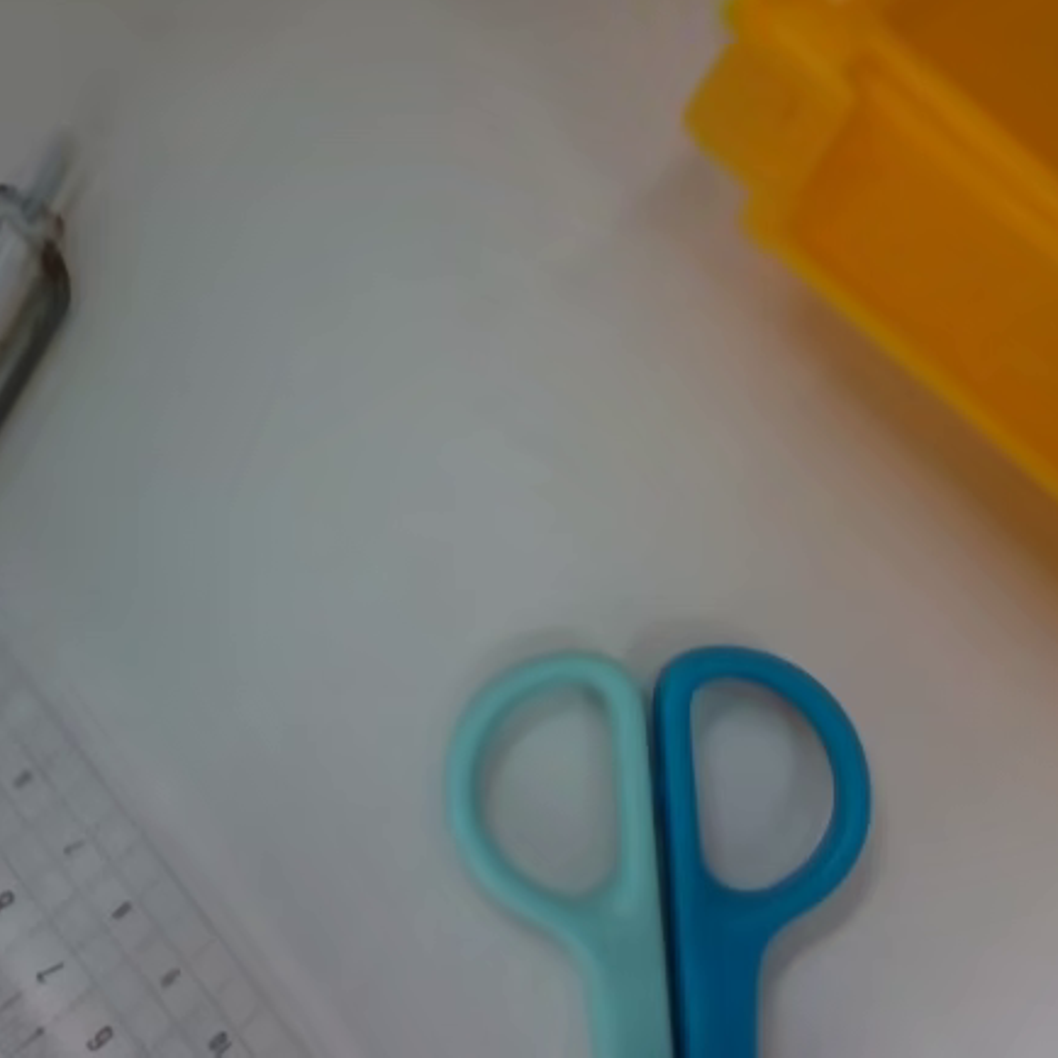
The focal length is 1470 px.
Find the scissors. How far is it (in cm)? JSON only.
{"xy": [671, 983], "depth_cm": 18.2}
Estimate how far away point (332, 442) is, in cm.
19.7
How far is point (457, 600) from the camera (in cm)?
19.3
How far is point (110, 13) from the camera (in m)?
0.208
